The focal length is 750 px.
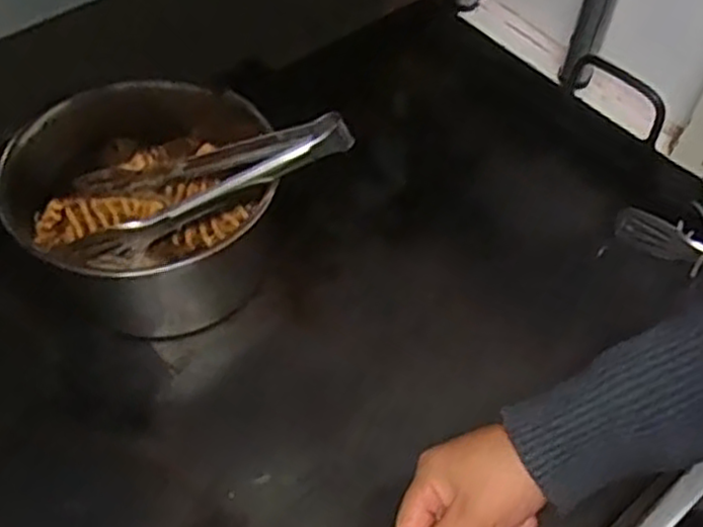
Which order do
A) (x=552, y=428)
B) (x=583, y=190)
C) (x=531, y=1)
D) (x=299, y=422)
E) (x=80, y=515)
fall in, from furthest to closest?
(x=531, y=1) > (x=583, y=190) > (x=299, y=422) > (x=80, y=515) > (x=552, y=428)

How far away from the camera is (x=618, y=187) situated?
0.669m

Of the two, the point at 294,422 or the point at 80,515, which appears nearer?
the point at 80,515

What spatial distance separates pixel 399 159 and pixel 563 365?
24.6 centimetres

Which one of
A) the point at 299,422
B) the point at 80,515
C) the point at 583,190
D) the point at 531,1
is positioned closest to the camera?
the point at 80,515

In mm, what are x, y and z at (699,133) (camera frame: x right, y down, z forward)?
(310, -115, 670)

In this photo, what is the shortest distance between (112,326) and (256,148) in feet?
0.570

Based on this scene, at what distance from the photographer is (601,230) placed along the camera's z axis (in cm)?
64.5

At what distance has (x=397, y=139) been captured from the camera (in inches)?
27.69

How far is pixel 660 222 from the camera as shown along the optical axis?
61.2 cm

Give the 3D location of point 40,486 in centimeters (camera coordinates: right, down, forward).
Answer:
(-20.8, 14.9, 49.6)

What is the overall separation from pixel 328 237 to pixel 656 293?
0.275 metres

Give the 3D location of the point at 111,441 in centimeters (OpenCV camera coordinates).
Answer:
(-16.7, 12.5, 52.0)

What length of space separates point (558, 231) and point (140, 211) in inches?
13.79

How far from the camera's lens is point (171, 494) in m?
0.497

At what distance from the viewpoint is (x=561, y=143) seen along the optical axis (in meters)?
0.698

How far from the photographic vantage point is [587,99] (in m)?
0.760

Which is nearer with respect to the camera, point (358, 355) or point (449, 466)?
point (449, 466)

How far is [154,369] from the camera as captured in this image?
560 mm

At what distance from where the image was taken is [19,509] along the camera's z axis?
0.486 meters

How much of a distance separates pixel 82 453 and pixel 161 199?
0.205m

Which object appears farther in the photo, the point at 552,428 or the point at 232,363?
the point at 232,363

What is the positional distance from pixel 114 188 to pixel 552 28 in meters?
0.494
